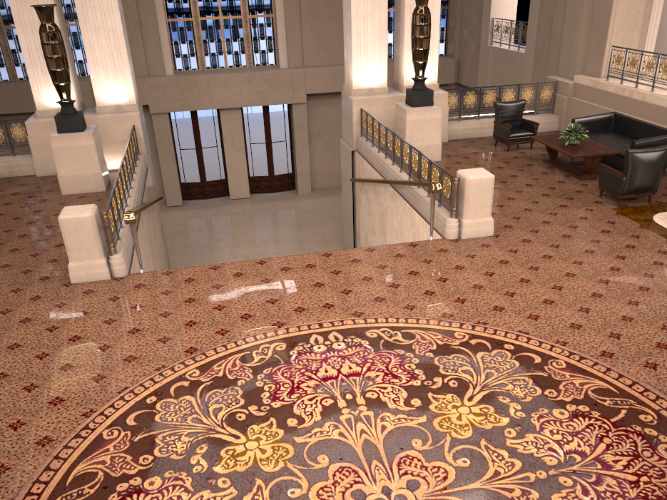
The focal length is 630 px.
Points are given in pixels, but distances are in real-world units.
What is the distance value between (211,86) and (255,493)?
15660mm

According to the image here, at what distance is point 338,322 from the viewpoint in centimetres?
638

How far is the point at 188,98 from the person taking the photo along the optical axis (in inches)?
719

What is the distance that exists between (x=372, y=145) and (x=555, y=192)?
355 cm

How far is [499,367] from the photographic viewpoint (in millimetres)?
5503

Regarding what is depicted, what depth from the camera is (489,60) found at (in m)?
17.9

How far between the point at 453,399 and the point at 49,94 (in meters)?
9.70

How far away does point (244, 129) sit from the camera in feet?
63.8

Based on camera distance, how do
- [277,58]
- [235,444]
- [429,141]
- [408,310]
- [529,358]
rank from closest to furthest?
[235,444]
[529,358]
[408,310]
[429,141]
[277,58]

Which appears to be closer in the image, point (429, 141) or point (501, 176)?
point (501, 176)

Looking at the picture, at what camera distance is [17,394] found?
5.37 m

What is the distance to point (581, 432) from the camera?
4.64 metres

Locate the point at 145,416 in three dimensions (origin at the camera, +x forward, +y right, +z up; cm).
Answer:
(504, -154, -135)

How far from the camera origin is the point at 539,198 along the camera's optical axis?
969 cm

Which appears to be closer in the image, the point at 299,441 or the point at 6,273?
the point at 299,441

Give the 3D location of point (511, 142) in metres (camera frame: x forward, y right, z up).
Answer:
(12.16, 3.36, 2.01)

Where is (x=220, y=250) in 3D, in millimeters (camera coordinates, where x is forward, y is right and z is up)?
(16123, -2861, -14)

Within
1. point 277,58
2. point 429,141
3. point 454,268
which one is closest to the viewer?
point 454,268

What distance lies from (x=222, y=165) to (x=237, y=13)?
4.23 m

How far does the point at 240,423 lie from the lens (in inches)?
193

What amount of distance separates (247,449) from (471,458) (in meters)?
1.66

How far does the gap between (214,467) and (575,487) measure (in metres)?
2.54

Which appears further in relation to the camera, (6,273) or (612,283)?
(6,273)
